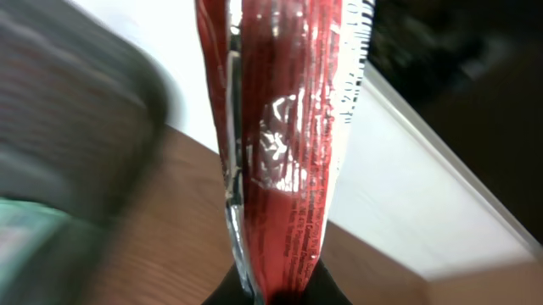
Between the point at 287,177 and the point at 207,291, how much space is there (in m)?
0.510

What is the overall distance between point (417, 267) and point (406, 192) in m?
0.482

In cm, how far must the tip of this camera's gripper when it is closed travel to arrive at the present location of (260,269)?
3.1

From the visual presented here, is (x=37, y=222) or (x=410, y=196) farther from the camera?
(x=410, y=196)

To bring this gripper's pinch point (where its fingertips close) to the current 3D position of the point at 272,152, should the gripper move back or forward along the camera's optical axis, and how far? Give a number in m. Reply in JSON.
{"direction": "back", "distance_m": 0.034}

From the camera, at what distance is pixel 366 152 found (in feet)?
2.026

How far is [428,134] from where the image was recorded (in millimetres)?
579

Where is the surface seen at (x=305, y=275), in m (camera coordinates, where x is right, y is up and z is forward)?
(0.007, -0.029, 0.065)

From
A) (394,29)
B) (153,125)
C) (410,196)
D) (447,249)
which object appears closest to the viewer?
(153,125)

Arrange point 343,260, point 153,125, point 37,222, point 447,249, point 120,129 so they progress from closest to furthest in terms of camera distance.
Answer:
point 37,222 → point 120,129 → point 153,125 → point 343,260 → point 447,249

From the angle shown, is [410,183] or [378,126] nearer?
[378,126]

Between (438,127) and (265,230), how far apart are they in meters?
0.820

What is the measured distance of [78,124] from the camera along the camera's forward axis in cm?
42.5

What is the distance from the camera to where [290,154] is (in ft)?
0.202

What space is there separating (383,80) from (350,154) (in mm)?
177

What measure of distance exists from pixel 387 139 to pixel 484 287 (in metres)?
0.746

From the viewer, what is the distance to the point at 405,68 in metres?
0.680

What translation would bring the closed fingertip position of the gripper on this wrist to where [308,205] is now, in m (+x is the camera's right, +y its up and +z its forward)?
(0.009, 0.021, -0.031)

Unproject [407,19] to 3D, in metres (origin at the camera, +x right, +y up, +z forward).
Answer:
(0.308, 0.308, 0.629)

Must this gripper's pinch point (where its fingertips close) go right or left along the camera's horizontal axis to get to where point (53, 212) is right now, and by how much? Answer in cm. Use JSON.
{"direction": "left", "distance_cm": 30.1}

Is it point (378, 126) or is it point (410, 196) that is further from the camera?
point (410, 196)

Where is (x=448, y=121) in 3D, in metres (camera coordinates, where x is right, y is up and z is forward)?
(0.477, 0.085, 0.747)

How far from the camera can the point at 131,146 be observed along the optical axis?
52.8cm

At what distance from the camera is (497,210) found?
73.2 cm

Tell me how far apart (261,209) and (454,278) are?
1222 millimetres

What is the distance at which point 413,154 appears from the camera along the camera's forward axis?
60.6cm

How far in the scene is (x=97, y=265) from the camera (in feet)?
1.324
